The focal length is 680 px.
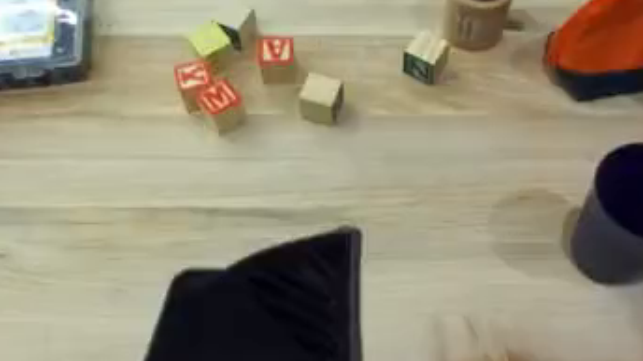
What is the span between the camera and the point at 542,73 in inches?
24.25

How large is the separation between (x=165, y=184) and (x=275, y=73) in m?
0.137

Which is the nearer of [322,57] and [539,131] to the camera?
[539,131]

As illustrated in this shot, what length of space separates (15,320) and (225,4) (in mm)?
344

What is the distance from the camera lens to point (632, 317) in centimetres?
50.0

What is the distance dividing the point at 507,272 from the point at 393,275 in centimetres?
8.9

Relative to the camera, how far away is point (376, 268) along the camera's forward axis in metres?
0.530

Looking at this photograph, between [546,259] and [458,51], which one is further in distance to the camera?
[458,51]

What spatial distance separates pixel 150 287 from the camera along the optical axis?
1.757 feet

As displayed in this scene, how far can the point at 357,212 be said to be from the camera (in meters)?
0.556

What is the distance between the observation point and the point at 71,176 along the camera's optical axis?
1.930ft

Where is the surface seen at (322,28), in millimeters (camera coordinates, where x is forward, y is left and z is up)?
(656, -2, 145)

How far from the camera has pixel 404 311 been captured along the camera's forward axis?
513 mm

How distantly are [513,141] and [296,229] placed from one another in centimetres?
20.2

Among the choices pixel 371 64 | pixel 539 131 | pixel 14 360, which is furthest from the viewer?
pixel 371 64

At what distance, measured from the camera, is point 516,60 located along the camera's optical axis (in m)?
0.625

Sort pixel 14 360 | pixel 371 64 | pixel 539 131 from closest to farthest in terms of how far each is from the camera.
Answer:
pixel 14 360 < pixel 539 131 < pixel 371 64

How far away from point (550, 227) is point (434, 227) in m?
0.094

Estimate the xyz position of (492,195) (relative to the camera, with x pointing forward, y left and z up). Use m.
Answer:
(0.557, -0.142, -0.012)

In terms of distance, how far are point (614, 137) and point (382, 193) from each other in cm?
21.0

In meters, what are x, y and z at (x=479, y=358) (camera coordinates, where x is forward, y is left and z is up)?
(0.493, -0.116, -0.131)

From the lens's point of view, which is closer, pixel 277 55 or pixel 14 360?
pixel 14 360

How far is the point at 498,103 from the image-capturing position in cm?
60.2
